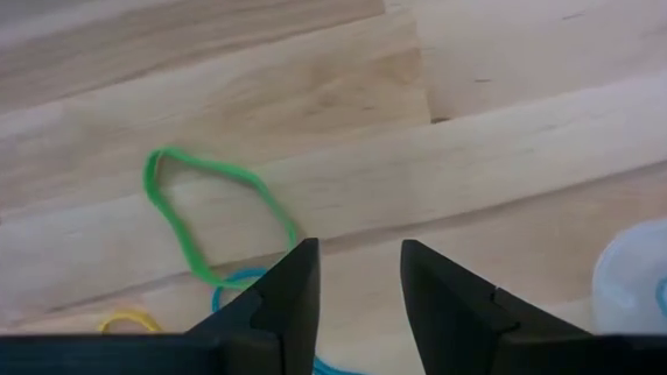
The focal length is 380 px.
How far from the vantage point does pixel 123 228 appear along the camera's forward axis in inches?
6.22

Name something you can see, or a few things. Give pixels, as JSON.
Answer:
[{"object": "green band", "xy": [202, 214]}]

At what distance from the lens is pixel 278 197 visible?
0.508ft

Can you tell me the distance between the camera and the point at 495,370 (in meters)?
0.058

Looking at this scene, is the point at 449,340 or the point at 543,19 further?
the point at 543,19

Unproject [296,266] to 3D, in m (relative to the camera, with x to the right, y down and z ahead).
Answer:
(-0.008, 0.018, 0.085)

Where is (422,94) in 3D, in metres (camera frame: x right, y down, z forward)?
(0.034, -0.036, 0.146)

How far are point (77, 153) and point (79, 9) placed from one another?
0.055m

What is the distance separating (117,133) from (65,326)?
3.72 inches

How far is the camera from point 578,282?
162mm

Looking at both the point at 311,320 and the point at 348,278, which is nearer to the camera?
the point at 311,320

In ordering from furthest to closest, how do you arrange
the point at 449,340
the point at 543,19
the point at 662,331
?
the point at 662,331 → the point at 543,19 → the point at 449,340

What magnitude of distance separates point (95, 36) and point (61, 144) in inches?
1.80

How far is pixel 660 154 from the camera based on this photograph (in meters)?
0.150

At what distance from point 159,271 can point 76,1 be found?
0.111 m

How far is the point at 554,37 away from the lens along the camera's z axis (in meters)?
0.141

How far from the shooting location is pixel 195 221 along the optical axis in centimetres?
15.7

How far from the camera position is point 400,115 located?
14.8 cm
